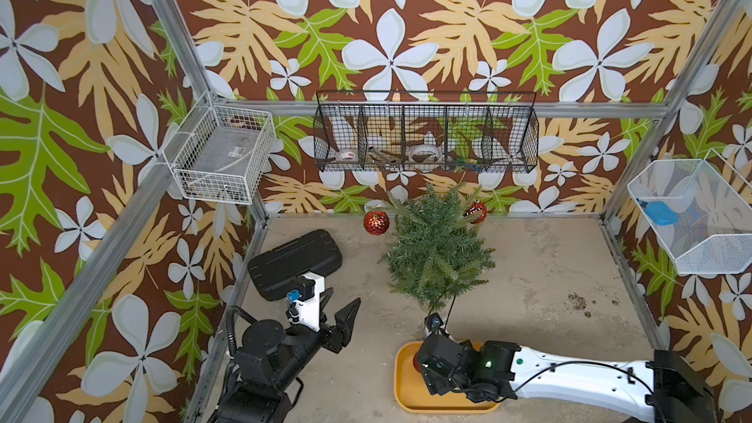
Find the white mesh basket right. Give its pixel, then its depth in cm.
(721, 227), 79.5 cm
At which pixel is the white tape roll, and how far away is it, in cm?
(424, 152), 100.2 cm
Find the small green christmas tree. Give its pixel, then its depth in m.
(435, 253), 0.773 m
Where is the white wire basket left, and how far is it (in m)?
(218, 154), 0.872 m
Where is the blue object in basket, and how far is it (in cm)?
(662, 213), 87.0 cm
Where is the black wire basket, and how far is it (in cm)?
(362, 130), 98.1 cm
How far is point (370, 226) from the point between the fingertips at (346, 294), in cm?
15.7
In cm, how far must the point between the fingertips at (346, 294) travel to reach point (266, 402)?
23.5
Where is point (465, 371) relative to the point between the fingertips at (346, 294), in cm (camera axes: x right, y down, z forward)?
21.4, 11.5, -9.6
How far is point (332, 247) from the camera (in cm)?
107.4
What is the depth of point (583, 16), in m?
0.799
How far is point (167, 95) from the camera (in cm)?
79.9
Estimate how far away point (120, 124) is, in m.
0.666
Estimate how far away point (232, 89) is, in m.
0.930
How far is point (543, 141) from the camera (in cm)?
103.2
